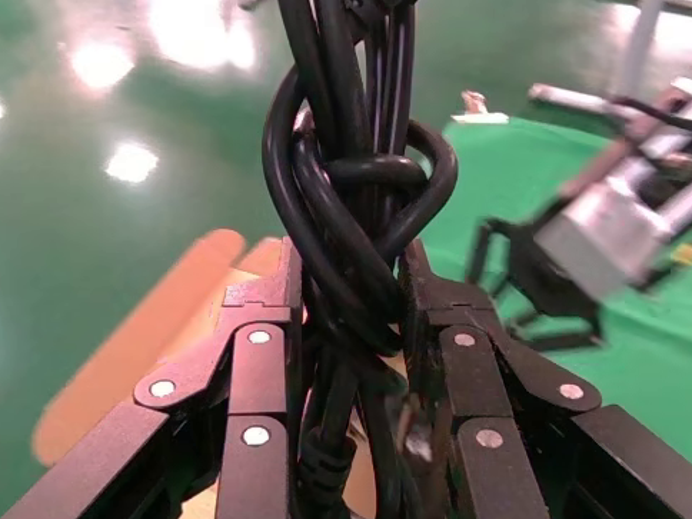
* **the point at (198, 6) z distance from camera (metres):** 2.51
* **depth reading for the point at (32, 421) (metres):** 0.56
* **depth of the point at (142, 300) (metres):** 0.66
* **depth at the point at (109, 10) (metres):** 2.49
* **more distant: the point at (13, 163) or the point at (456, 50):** point at (456, 50)
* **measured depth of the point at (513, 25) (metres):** 2.48
